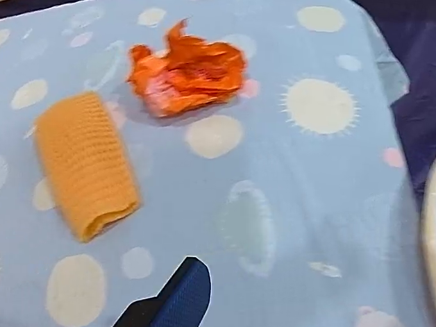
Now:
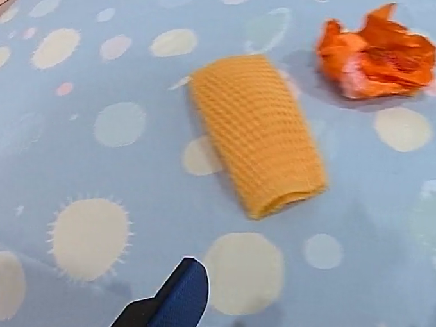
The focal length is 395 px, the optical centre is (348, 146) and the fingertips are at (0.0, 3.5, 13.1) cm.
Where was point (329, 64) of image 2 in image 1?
[137, 89]
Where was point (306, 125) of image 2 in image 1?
[125, 150]
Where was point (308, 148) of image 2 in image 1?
[121, 171]
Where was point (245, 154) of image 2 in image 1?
[68, 186]
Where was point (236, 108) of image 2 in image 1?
[62, 146]
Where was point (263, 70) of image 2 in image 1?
[88, 106]
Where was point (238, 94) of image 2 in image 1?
[64, 133]
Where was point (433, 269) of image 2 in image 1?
[240, 269]
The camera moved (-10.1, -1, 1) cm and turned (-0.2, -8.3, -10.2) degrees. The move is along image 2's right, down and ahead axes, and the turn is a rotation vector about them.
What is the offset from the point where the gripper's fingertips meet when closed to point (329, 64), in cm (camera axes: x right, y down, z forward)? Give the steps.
In image 1: (137, 89)
Lens distortion: too large to triangulate
Depth by eye ~ 29.0 cm
Right of the camera = (x - centre x) * depth / focal length = (329 - 348) * 29.0 / 395 = -1.4 cm
Down from the camera = (y - centre y) * depth / focal length = (64 - 146) * 29.0 / 395 = -6.0 cm
Offset = (right, down, depth) - fingertips = (-1.4, -6.0, 29.0) - (0.0, 3.5, 13.1) = (-1.4, -9.5, 15.9) cm
Is that point where the fingertips would close? no
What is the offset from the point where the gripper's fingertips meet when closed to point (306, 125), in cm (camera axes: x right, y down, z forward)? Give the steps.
In image 1: (125, 150)
Lens distortion: too large to triangulate
Depth by eye ~ 29.1 cm
Right of the camera = (x - centre x) * depth / focal length = (306 - 348) * 29.1 / 395 = -3.1 cm
Down from the camera = (y - centre y) * depth / focal length = (125 - 146) * 29.1 / 395 = -1.5 cm
Offset = (right, down, depth) - fingertips = (-3.1, -1.5, 29.1) - (0.0, 3.5, 13.1) = (-3.1, -5.0, 16.0) cm
Is that point where the fingertips would close? no
